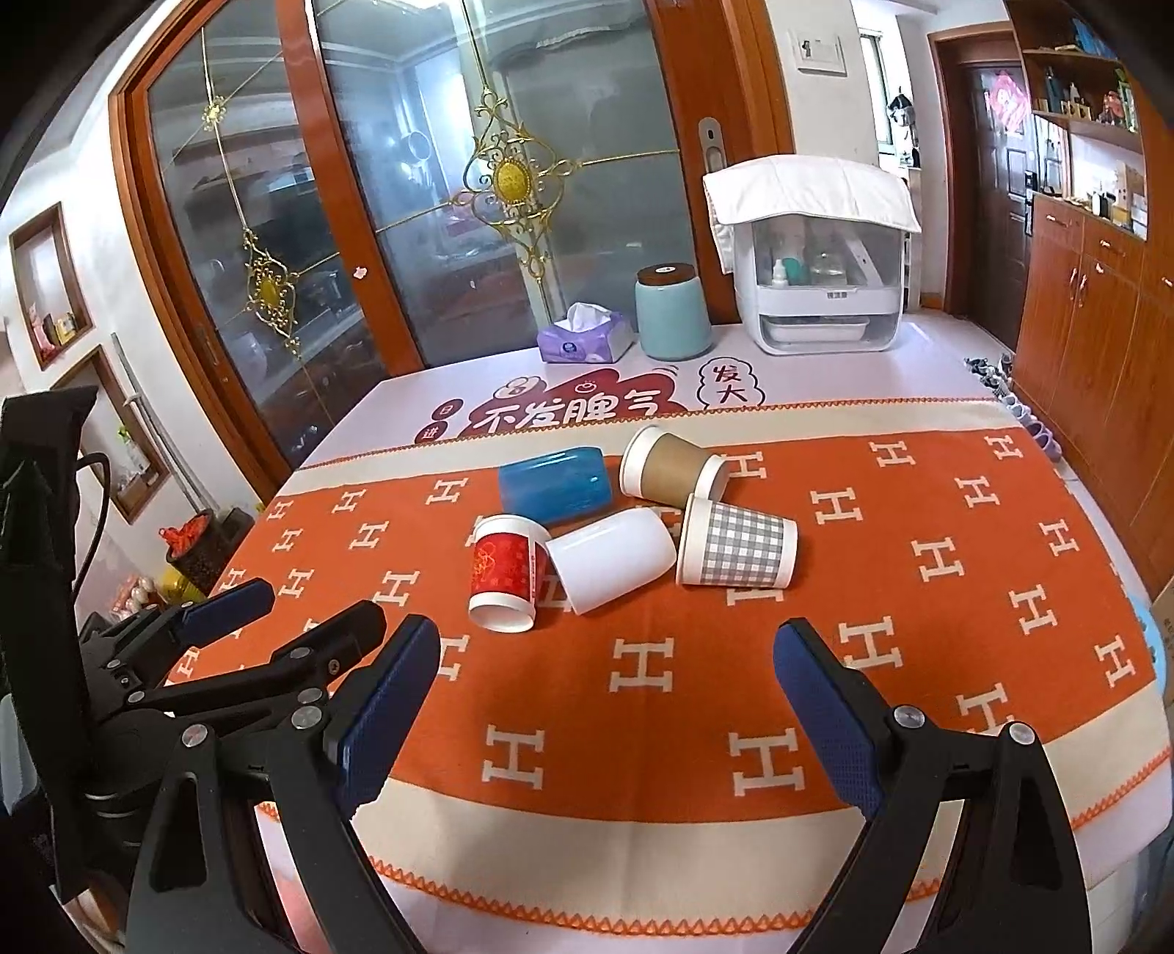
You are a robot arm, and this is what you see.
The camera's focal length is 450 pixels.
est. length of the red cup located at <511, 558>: 3.9 inches
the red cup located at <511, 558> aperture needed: 2.2 inches
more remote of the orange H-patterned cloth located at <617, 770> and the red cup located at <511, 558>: the red cup
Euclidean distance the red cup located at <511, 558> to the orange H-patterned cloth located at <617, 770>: 7.1 inches
